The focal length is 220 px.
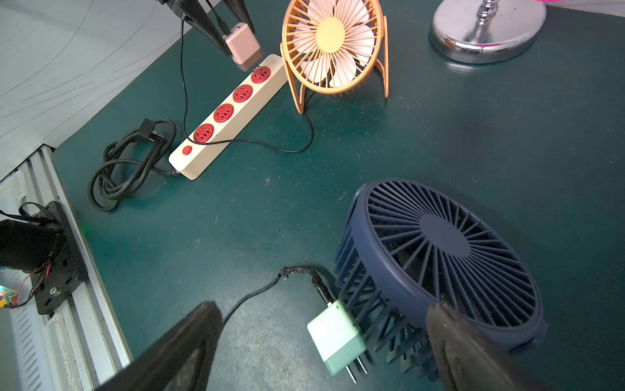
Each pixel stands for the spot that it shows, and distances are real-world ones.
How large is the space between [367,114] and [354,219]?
0.741ft

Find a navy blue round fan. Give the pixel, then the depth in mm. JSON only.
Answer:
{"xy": [443, 243], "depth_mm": 162}

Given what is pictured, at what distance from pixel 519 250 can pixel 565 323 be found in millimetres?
63

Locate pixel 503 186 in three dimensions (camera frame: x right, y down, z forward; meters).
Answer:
(0.213, -0.005, 0.253)

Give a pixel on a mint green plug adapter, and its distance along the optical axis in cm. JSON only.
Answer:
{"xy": [337, 338], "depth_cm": 20.4}

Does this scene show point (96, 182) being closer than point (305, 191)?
No

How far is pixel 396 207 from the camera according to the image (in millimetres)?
177

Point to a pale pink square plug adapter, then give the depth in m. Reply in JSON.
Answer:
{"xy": [242, 47], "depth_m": 0.306}

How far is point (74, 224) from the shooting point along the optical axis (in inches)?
15.13

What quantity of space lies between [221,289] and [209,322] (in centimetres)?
21.3

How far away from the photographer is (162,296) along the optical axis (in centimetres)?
29.1

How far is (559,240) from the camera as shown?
220 millimetres

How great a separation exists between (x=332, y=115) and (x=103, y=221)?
1.387 feet

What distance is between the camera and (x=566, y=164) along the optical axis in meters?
0.248

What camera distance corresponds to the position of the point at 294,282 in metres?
0.261

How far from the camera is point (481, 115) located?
0.296 meters

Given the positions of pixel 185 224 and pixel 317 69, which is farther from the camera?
pixel 185 224

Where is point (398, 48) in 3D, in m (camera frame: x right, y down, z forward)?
(0.141, -0.235, 0.386)

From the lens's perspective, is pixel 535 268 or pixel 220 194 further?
pixel 220 194

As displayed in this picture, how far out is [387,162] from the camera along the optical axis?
29.9 cm
